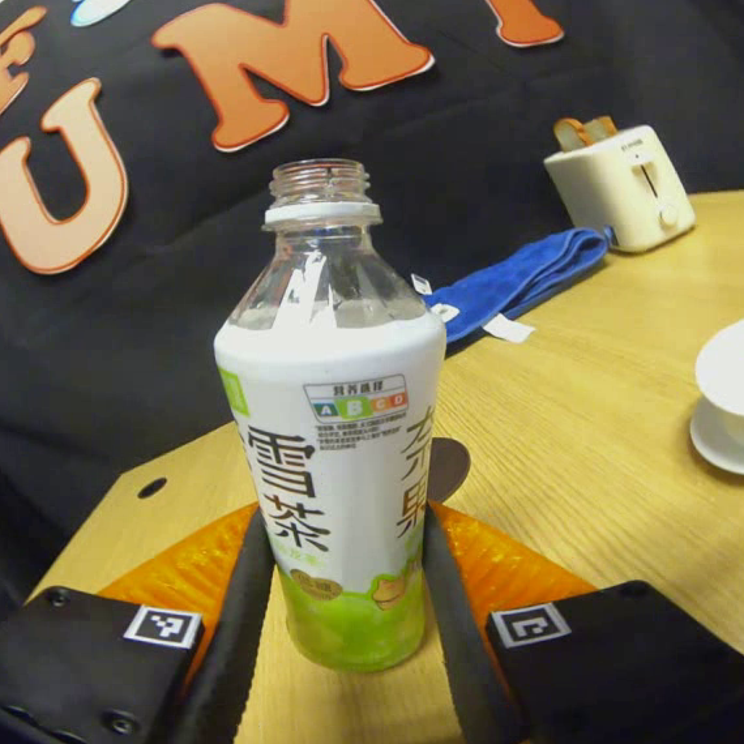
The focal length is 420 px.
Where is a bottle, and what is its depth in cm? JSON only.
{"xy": [333, 340], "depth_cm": 8.6}
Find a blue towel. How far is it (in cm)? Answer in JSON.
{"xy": [478, 296], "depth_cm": 54.3}
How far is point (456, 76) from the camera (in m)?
0.49
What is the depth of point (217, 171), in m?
0.54
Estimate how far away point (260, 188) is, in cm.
55.5
